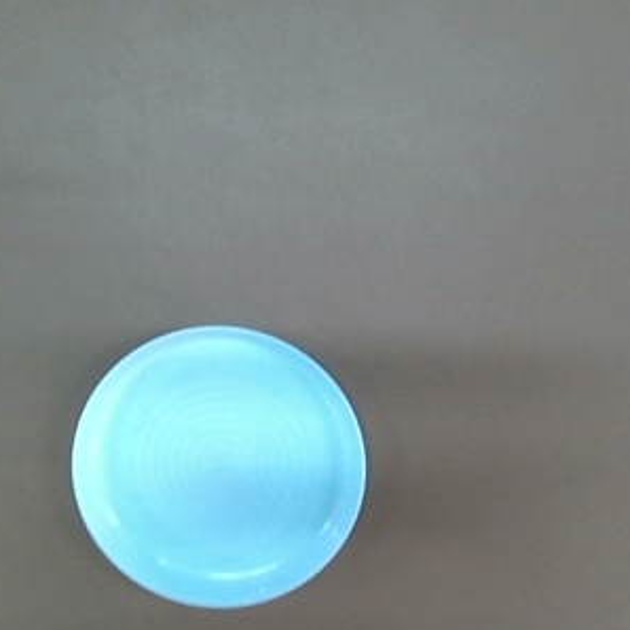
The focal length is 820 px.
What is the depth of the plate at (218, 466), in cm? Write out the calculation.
Real span ≈ 18.7 cm
Edge pixels: (72, 467), (364, 467)
Span in the image = 364 − 72 = 292 px
Depth = focal length × real span / span in the image = 820 × 18.7 / 292 = 52.5 cm
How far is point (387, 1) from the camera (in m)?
0.48
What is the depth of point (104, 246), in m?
0.50
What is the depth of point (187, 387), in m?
0.52
